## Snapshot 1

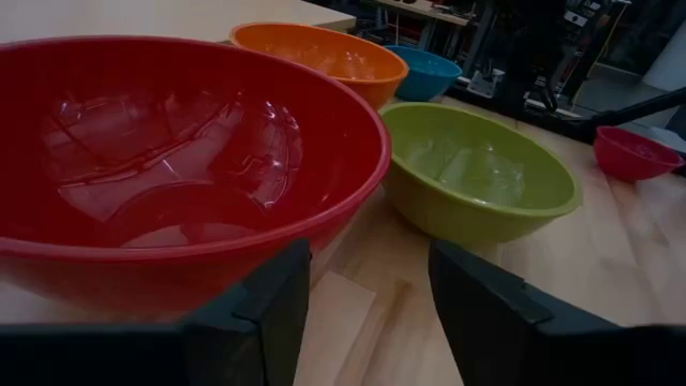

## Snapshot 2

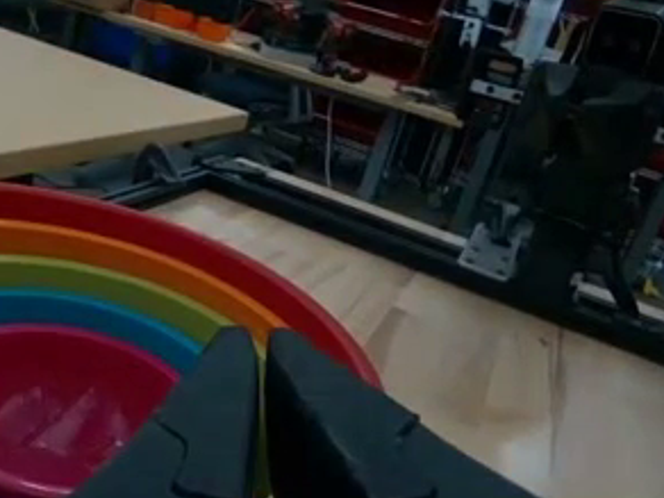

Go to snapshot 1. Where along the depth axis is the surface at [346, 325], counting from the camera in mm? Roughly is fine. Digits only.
224

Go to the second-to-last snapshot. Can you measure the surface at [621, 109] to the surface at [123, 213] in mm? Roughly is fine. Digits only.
809

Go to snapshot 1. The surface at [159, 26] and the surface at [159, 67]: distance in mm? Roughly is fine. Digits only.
374

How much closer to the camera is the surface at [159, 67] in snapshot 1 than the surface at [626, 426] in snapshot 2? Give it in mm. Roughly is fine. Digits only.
323

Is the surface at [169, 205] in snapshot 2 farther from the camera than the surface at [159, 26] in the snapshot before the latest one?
yes

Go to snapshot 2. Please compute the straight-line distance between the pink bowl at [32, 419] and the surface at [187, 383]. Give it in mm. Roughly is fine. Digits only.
242

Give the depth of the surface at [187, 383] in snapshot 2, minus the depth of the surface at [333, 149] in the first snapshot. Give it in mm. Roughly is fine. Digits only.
-176

